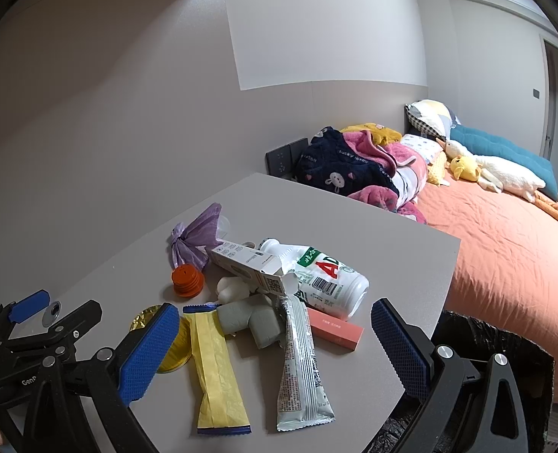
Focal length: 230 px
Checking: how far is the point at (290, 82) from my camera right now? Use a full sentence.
The distance between the lens and the point at (290, 82) is 56.6 cm.
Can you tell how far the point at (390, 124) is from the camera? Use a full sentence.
The range from the camera to the point at (390, 124) is 119.5 cm.
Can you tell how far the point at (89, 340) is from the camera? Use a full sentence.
The camera is separated from the point at (89, 340) by 22.4 cm.
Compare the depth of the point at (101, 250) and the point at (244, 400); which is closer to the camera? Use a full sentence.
Comparing how far the point at (101, 250) and the point at (244, 400) are from the camera, the nearer is the point at (244, 400).
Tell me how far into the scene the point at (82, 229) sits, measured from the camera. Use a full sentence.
The point at (82, 229) has a depth from the camera of 31.9 cm.
